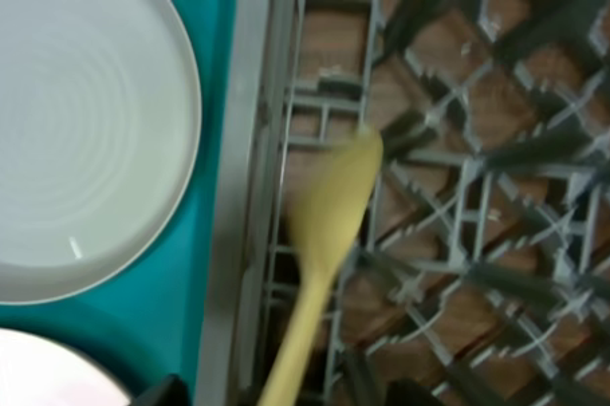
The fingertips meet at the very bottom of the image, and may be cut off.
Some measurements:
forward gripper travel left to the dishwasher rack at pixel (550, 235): 12cm.
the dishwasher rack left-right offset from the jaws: 13cm to the right.
